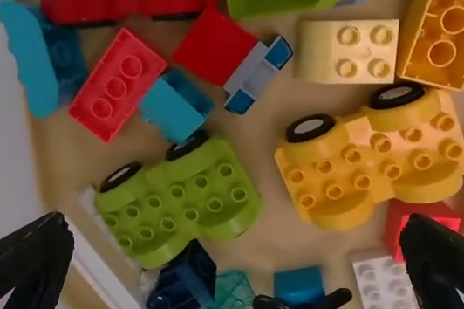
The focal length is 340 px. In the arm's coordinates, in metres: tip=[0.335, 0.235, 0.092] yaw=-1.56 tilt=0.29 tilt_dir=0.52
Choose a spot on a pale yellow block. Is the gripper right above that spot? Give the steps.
Pale yellow block: pixel (347, 52)
Going straight down, the gripper lands at: (260, 127)
Gap right in the image ≈ 0.045 m
Gap up in the image ≈ 0.046 m
Image right, in the arm's axes = (cos(yaw), sin(yaw)) = (cos(-1.56), sin(-1.56)) = (0.011, -1.000)
Image up, in the arm's axes = (-sin(yaw), cos(yaw)) = (1.000, 0.011)
Move = gap right × image right + gap up × image up = 0.045 × (0.011, -1.000) + 0.046 × (1.000, 0.011) = (0.046, -0.044) m
Goal = tip + move = (0.335, 0.235) + (0.046, -0.044) = (0.381, 0.191) m
Distance to move = √(0.046² + (-0.044)²) = 0.064 m
Lined up (within 0.02 m)? 0.064 ≥ 0.02, so no
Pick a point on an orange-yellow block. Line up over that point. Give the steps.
Orange-yellow block: pixel (453, 18)
Going straight down, the gripper lands at: (260, 127)
Gap right in the image ≈ 0.094 m
Gap up in the image ≈ 0.062 m
Image right, in the arm's axes = (cos(yaw), sin(yaw)) = (cos(-1.56), sin(-1.56)) = (0.011, -1.000)
Image up, in the arm's axes = (-sin(yaw), cos(yaw)) = (1.000, 0.011)
Move = gap right × image right + gap up × image up = 0.094 × (0.011, -1.000) + 0.062 × (1.000, 0.011) = (0.063, -0.093) m
Goal = tip + move = (0.335, 0.235) + (0.063, -0.093) = (0.398, 0.142) m
Distance to move = √(0.063² + (-0.093)²) = 0.112 m
Lined up to begin with (within 0.02 m)? 0.112 ≥ 0.02, so no
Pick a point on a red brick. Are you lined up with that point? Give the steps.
Red brick: pixel (118, 85)
Going straight down, the gripper lands at: (260, 127)
Gap right in the image ≈ -0.081 m
Gap up in the image ≈ 0.028 m
Image right, in the arm's axes = (cos(yaw), sin(yaw)) = (cos(-1.56), sin(-1.56)) = (0.011, -1.000)
Image up, in the arm's axes = (-sin(yaw), cos(yaw)) = (1.000, 0.011)
Move = gap right × image right + gap up × image up = -0.081 × (0.011, -1.000) + 0.028 × (1.000, 0.011) = (0.027, 0.081) m
Goal = tip + move = (0.335, 0.235) + (0.027, 0.081) = (0.362, 0.316) m
Distance to move = √(0.027² + 0.081²) = 0.085 m
Lined up (within 0.02 m)? 0.085 ≥ 0.02, so no
